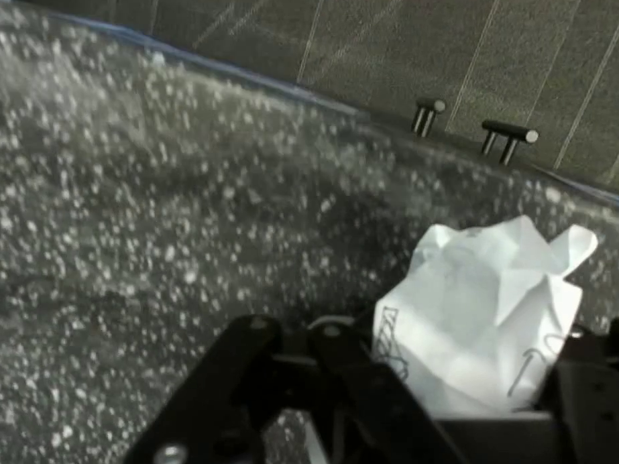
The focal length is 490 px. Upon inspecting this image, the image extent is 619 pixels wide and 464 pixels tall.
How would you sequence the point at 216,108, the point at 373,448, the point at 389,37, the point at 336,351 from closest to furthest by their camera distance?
the point at 373,448, the point at 336,351, the point at 216,108, the point at 389,37

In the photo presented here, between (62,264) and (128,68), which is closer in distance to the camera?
(128,68)

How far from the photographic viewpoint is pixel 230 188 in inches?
6.19

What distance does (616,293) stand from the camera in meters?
0.152

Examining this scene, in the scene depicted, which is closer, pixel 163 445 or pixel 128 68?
pixel 163 445

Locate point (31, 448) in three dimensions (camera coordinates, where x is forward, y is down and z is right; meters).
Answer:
(0.196, 0.085, -0.108)

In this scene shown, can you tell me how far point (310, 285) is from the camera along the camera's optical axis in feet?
0.535

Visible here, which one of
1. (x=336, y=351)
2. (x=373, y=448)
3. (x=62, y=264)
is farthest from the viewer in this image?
(x=62, y=264)

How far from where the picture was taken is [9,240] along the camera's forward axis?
17.2cm

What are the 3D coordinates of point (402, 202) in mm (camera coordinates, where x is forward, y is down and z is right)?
(152, -9, 29)

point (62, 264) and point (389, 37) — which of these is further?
point (389, 37)

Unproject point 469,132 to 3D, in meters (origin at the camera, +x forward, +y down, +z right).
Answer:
(0.952, -0.195, 0.312)

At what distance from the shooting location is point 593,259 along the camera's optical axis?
5.88 inches

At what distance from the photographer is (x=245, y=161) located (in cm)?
15.4

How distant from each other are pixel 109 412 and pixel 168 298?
54mm

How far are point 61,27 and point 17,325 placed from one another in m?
0.104

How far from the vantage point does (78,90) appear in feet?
0.507

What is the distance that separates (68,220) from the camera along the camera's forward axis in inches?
6.57

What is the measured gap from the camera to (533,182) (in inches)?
5.77

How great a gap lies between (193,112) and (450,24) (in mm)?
882

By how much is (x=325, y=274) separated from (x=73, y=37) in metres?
0.105

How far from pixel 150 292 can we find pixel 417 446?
0.390 ft
